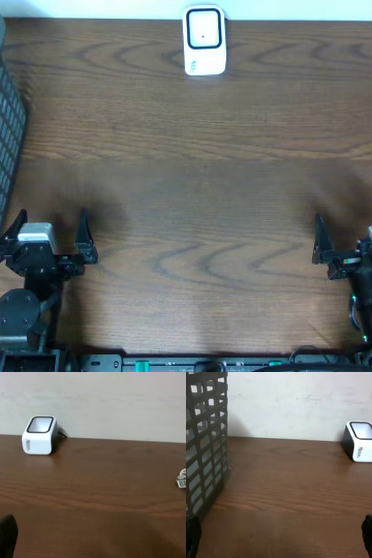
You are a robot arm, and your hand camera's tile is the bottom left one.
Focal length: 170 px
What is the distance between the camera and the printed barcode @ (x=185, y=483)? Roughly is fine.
It's 36 centimeters away.
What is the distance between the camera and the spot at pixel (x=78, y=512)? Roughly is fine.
It's 32 centimeters away.
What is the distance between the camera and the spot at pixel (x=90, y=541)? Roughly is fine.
It's 27 centimeters away.
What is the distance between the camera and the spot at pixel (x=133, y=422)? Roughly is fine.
It's 56 centimeters away.
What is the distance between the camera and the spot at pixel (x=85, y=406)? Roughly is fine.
It's 55 centimeters away.
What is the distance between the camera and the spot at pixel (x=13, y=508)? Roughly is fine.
It's 33 centimeters away.
